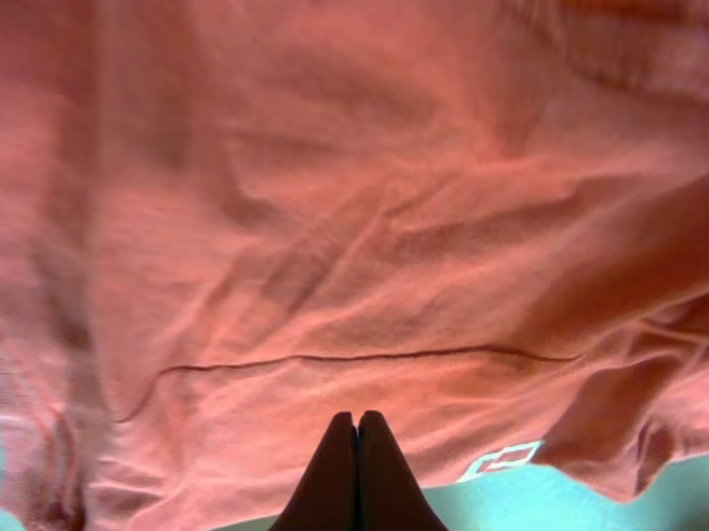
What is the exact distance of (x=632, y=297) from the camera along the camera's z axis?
0.182m

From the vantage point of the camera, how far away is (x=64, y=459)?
0.187m

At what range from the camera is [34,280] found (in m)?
0.139

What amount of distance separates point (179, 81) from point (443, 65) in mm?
63

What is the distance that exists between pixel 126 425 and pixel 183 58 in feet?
0.444

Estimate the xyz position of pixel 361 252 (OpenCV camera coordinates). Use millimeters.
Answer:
(2, -4, 149)

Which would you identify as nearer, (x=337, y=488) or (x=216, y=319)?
(x=337, y=488)

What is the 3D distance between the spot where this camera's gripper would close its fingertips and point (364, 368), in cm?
8.6

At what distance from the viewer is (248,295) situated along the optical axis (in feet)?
0.503

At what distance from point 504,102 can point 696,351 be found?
161 mm

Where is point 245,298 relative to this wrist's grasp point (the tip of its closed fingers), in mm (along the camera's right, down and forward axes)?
(-35, -23, 59)

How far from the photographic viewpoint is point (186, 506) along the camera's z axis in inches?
8.55

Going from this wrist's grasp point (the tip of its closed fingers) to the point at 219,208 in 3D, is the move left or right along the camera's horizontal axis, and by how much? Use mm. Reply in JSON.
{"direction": "left", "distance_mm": 38}

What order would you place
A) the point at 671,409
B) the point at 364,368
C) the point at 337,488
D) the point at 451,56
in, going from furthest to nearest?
the point at 671,409
the point at 364,368
the point at 451,56
the point at 337,488

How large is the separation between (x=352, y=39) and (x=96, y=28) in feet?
0.180

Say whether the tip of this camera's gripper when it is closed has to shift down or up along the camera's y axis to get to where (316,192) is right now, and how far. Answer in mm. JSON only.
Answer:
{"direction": "up", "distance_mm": 54}

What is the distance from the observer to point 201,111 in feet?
0.380

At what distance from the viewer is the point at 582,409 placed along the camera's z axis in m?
0.228

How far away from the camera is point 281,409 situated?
0.189 meters

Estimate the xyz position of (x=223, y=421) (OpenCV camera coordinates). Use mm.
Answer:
(-51, 61, 188)

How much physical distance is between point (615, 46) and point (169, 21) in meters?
0.109

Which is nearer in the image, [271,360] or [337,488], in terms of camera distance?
[337,488]

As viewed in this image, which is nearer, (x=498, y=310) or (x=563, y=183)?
(x=563, y=183)

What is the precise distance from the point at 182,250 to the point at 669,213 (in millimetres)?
167

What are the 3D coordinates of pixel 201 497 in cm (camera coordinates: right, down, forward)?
(-6.9, 10.4, 21.5)

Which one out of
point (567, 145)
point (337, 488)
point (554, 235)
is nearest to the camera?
point (337, 488)

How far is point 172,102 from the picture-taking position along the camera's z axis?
113 mm
